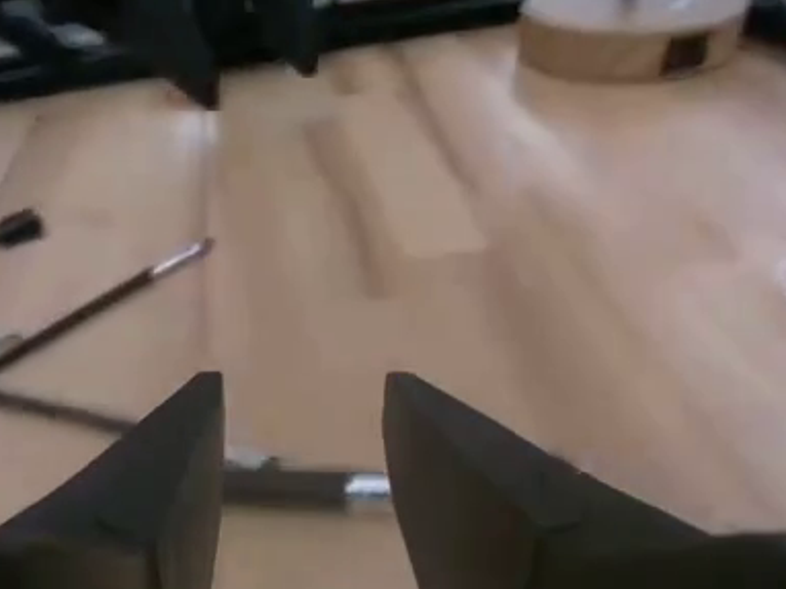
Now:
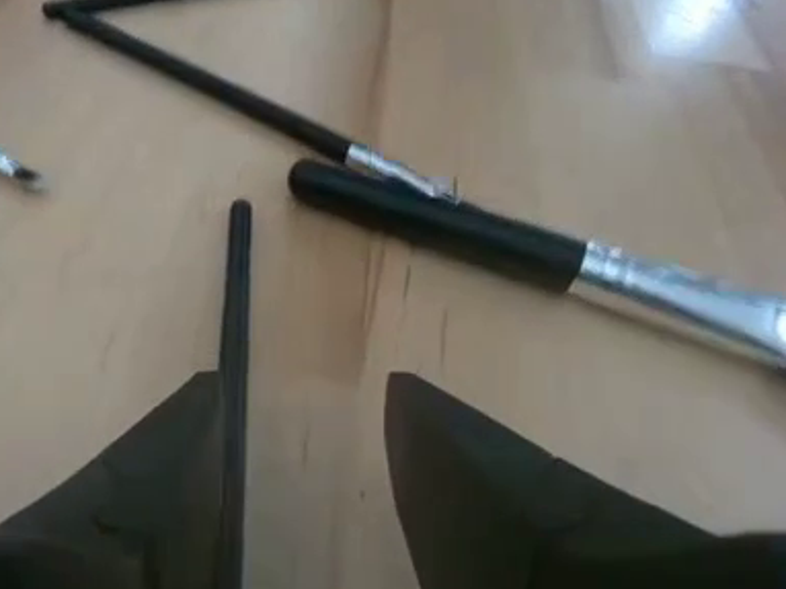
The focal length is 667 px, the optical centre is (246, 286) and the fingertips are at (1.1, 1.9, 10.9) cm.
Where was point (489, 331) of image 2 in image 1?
[301, 561]
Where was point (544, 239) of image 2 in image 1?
[322, 478]
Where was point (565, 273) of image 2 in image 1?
[340, 498]
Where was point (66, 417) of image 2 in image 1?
out of view
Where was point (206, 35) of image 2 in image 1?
[69, 367]
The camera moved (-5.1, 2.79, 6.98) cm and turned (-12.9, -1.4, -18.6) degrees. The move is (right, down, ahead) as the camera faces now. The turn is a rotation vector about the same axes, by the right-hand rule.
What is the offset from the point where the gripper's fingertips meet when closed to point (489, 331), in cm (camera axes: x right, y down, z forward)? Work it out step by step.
In image 1: (301, 561)
Lens distortion: small
Without the rotation = (301, 561) rotated by (12.9, 1.4, 18.6) degrees = (251, 406)
Shift in x = 251 - 489 = -238 px
Pixels from centre = 251 - 246 = 5 px
Depth = (focal length · move right - pixels from centre · move ahead) / shift = (667 · (-5.1) - 5 · 6.98) / (-238) = (-3401.7 - 34.9) / (-238) = -3436.6 / (-238) = 14.4 cm
Right of the camera = (x - centre x) · depth / focal length = (489 - 246) · 14.4 / 667 = 5.2 cm
Down from the camera = (y - centre y) · depth / focal length = (331 - 286) · 14.4 / 667 = 1.0 cm
From the fingertips = (right, down, depth) - fingertips = (5.2, 1.0, 14.4) - (1.1, 1.9, 10.9) = (4.1, -0.9, 3.5) cm
Between the fingers? no
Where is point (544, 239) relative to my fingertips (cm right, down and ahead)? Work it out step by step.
In image 1: (322, 478)
Lens distortion: small
Without the rotation = (322, 478) rotated by (12.9, 1.4, 18.6) degrees = (296, 342)
Shift in x = 296 - 544 = -248 px
Pixels from centre = 296 - 246 = 50 px
Depth = (focal length · move right - pixels from centre · move ahead) / shift = (667 · (-5.1) - 50 · 6.98) / (-248) = (-3401.7 - 349) / (-248) = -3750.7 / (-248) = 15.1 cm
Right of the camera = (x - centre x) · depth / focal length = (544 - 246) · 15.1 / 667 = 6.7 cm
Down from the camera = (y - centre y) · depth / focal length = (239 - 286) · 15.1 / 667 = -1.1 cm
From the fingertips = (right, down, depth) - fingertips = (6.7, -1.1, 15.1) - (1.1, 1.9, 10.9) = (5.6, -3.0, 4.2) cm
Between the fingers? no
